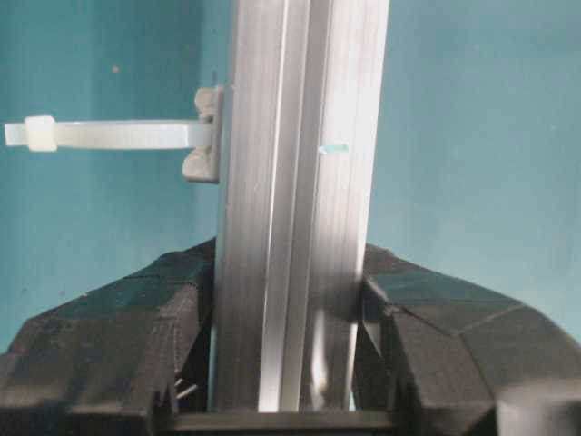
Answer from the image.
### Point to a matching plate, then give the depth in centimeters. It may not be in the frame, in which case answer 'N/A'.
N/A

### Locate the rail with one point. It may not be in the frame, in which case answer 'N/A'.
(295, 201)

